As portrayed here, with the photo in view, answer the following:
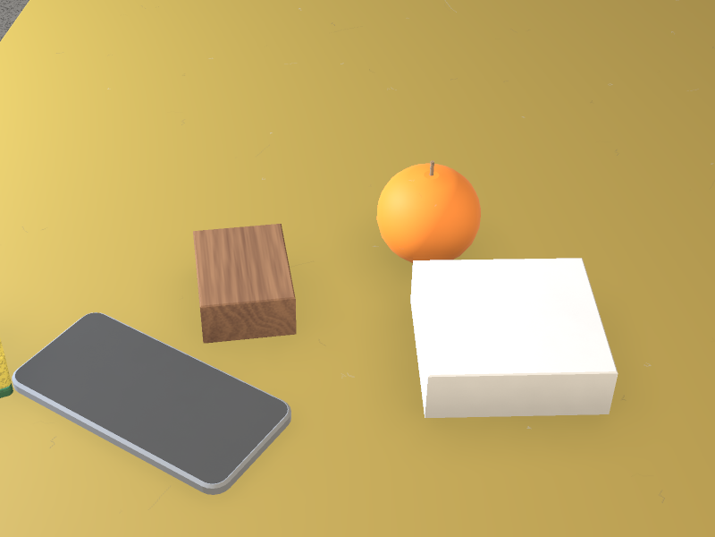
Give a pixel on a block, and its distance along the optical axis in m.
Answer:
(244,283), 0.700 m

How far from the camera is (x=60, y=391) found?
25.89 inches

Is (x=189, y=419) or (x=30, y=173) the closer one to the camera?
(x=189, y=419)

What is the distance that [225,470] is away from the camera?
2.017ft

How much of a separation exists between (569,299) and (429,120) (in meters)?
0.263

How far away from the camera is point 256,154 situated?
0.862 metres

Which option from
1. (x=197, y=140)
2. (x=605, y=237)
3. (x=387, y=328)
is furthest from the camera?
(x=197, y=140)

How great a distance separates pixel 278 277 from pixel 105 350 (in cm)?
11.1

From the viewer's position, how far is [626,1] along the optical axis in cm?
106.8

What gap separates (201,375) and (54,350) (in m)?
0.090

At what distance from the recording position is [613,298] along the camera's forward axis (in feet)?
2.433

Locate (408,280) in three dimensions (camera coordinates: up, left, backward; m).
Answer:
(-0.008, -0.033, -0.752)

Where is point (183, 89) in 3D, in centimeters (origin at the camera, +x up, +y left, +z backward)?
(14.3, 14.0, -93.2)

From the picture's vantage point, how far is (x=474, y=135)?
88.7cm

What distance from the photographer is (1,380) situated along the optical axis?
65.5 cm

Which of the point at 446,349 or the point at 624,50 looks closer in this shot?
the point at 446,349

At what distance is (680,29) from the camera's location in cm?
102.8

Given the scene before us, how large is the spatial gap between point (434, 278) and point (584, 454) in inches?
5.45
